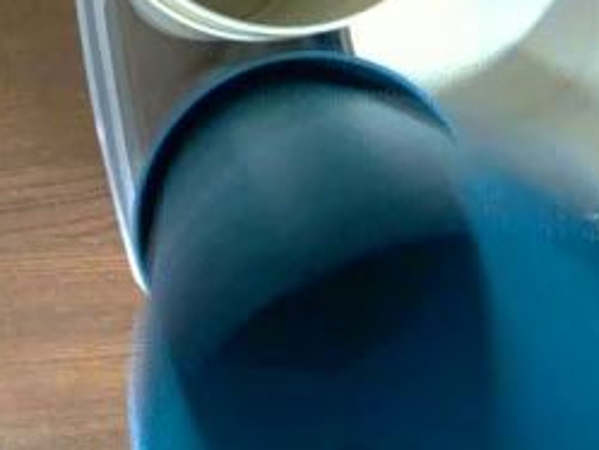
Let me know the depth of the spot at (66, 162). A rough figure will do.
36 cm or so.

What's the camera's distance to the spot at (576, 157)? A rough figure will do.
Around 34 cm.

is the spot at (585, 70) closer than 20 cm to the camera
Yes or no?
No

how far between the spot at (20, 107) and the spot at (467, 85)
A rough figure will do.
They're about 21 cm apart.

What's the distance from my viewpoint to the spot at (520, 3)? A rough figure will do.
It's 37 cm away.

